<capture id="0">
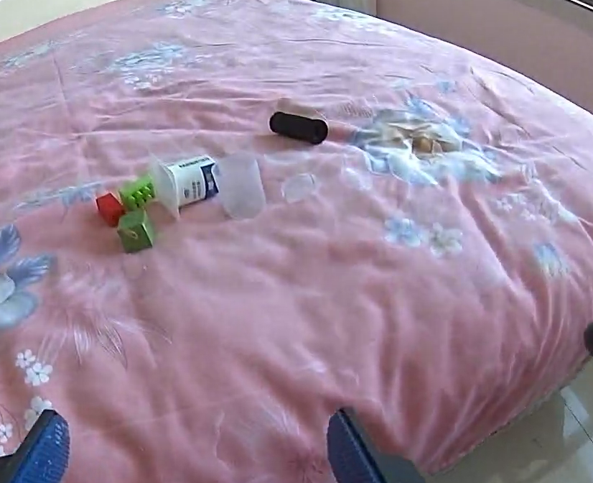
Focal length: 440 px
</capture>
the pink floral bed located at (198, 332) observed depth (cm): 34.4
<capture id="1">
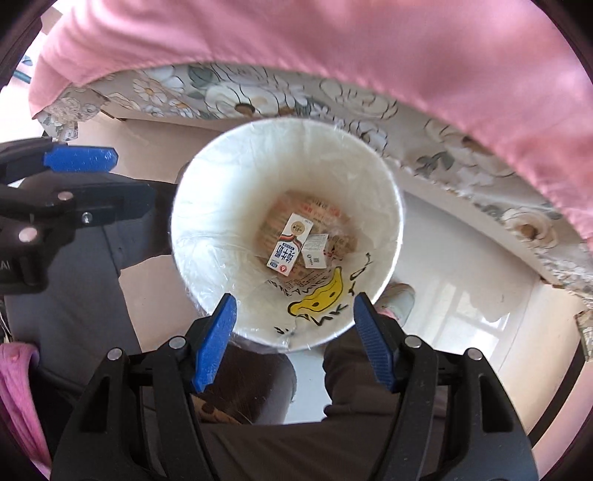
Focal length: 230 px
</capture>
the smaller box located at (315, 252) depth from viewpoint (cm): 42.8
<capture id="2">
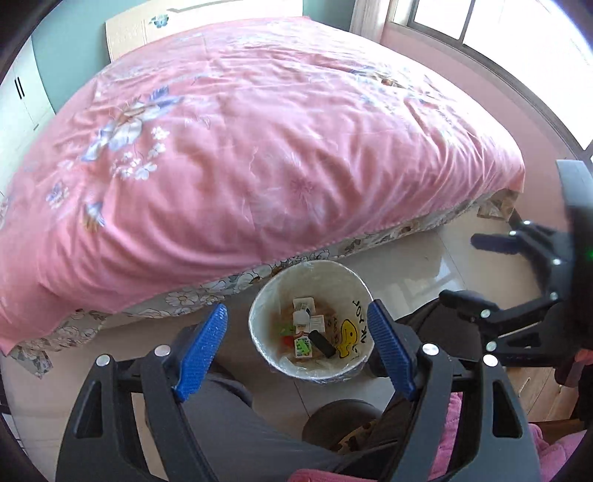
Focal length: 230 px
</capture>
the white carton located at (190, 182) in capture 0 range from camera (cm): 46.9
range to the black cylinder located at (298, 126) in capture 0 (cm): 58.6
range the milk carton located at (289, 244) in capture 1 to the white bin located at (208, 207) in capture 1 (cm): 19.8
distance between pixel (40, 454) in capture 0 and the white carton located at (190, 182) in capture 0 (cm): 40.8
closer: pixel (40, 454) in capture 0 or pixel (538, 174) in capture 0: pixel (40, 454) in capture 0
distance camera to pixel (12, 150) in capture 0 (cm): 65.1
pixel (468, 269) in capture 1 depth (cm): 44.5
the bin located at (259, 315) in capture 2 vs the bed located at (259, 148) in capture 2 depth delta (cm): 18.8
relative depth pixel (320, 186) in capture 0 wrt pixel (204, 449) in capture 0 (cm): 21.8
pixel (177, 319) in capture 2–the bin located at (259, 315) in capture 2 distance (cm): 40.5
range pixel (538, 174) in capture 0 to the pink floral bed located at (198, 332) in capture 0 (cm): 49.5
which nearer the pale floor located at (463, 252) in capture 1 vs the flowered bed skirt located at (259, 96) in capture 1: flowered bed skirt
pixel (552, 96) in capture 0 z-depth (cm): 74.7
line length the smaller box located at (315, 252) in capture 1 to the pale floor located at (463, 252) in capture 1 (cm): 38.2
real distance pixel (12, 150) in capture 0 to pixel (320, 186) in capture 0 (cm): 55.2
